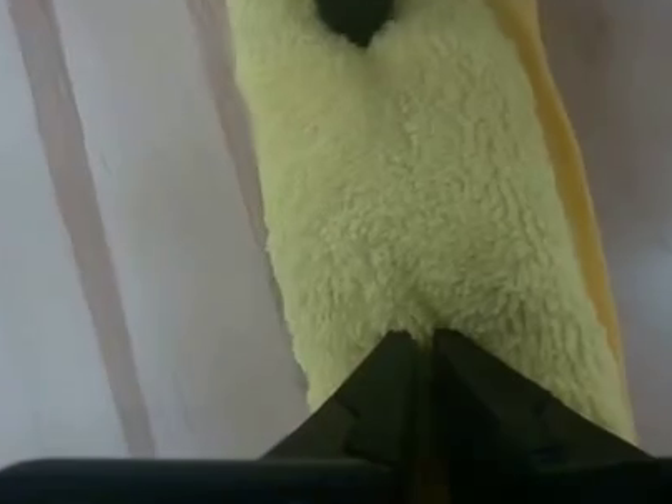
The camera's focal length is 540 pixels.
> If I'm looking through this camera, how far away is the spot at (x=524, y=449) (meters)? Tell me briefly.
The camera is separated from the spot at (x=524, y=449) by 0.058 m.
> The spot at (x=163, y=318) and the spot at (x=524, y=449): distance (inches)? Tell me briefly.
The spot at (x=524, y=449) lies at a distance from the spot at (x=163, y=318) of about 4.4 in.
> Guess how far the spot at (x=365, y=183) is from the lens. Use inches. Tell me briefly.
The spot at (x=365, y=183) is at a depth of 4.3 in.
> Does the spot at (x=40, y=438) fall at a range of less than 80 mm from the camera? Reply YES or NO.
NO.
